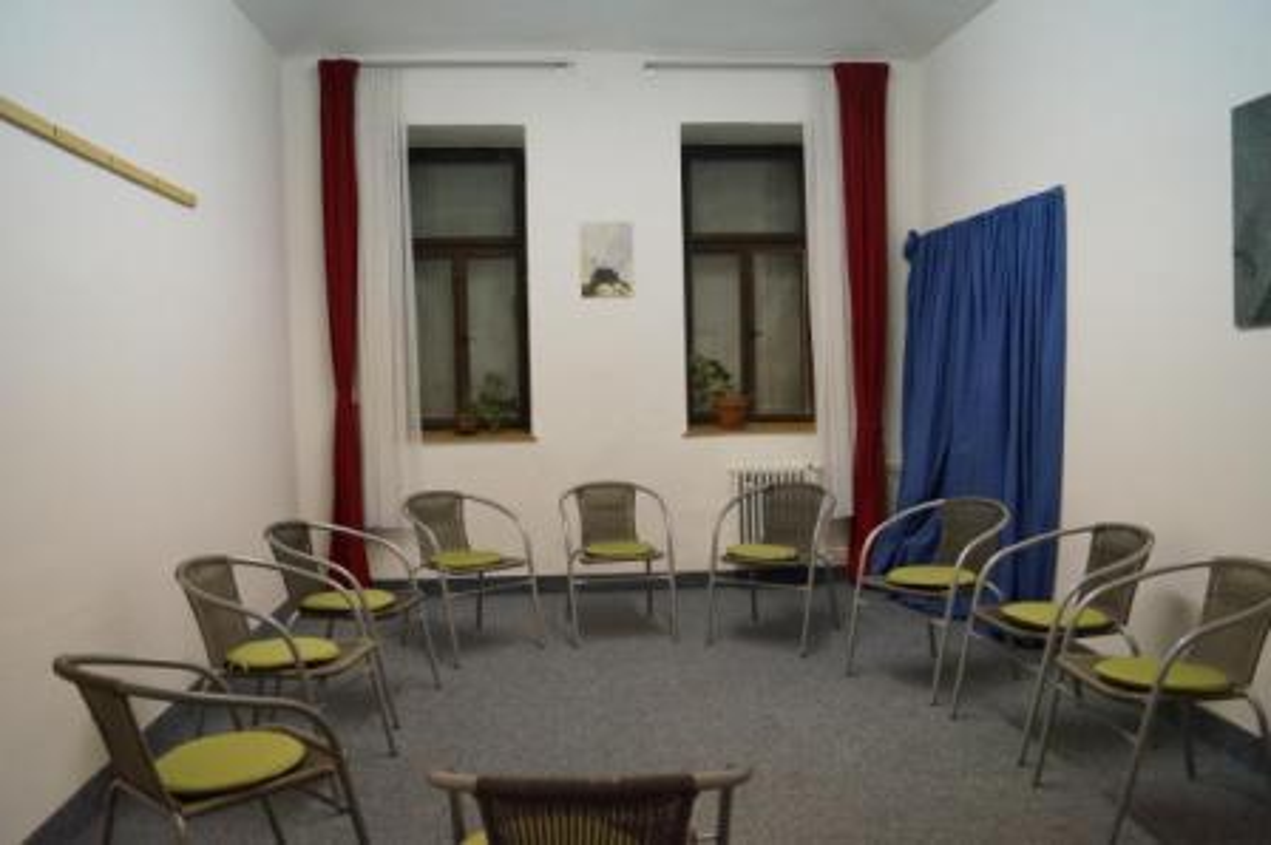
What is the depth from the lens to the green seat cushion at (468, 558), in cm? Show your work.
Opposite edges: (434, 560), (502, 560)
Physical size parallel to the image plane ≈ 33.5 cm
Apparent size = 502 − 434 = 68 px
Focal length ≈ 950 px
Depth = focal length × physical size / apparent size = 950 × 33.5 / 68 = 468.0 cm
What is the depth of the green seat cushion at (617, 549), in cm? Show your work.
Opposite edges: (584, 549), (659, 552)
Physical size parallel to the image plane ≈ 38.4 cm
Apparent size = √((659 − 584)² + (552 − 549)²) = 75 px
Depth = focal length × physical size / apparent size = 950 × 38.4 / 75 = 486.4 cm
